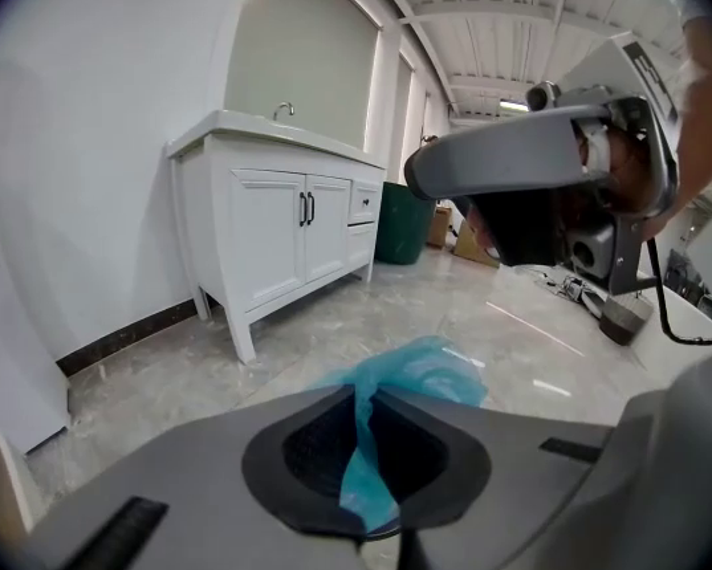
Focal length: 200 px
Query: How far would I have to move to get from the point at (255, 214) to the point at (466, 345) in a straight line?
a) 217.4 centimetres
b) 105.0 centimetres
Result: b
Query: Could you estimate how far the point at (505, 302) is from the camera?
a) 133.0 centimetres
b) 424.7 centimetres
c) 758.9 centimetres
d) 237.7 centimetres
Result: a
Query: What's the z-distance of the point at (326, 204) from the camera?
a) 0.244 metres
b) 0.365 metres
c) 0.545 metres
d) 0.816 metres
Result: d
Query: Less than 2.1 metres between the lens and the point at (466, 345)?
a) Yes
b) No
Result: a
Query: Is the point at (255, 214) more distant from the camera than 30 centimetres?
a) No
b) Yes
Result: b
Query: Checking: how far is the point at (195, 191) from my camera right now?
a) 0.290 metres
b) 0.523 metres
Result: b
